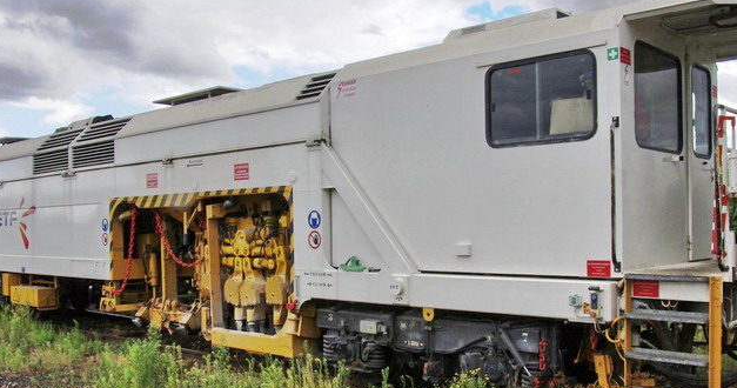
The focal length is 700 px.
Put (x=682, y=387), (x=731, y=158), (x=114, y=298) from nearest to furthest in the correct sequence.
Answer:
(x=731, y=158), (x=682, y=387), (x=114, y=298)

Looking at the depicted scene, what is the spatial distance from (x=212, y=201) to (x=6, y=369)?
303 cm

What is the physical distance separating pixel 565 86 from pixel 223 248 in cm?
467

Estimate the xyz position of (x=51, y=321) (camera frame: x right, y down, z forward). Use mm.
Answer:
(-5627, 2261, 12310)

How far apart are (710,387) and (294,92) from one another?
4717 millimetres

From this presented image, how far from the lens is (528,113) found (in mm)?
5639

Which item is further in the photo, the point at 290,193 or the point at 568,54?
the point at 290,193

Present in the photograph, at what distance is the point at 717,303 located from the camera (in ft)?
16.1

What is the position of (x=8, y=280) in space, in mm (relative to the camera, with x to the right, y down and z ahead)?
(-6425, 1543, 12390)

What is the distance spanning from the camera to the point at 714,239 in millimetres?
5209

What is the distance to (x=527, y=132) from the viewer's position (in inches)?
222

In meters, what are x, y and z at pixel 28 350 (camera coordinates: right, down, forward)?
(-4.51, 2.08, 9.21)

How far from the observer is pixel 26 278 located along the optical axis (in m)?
12.4

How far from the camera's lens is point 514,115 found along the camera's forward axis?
572cm

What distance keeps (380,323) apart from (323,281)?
0.73 metres

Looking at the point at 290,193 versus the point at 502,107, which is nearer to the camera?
the point at 502,107

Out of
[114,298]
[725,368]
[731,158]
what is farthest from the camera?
[114,298]

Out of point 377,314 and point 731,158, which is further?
point 377,314

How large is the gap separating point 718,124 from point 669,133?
0.87m

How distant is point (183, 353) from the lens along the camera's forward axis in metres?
9.30

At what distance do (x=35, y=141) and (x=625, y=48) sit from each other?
32.5 feet

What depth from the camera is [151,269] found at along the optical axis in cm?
995

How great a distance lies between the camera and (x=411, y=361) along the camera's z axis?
6695 millimetres
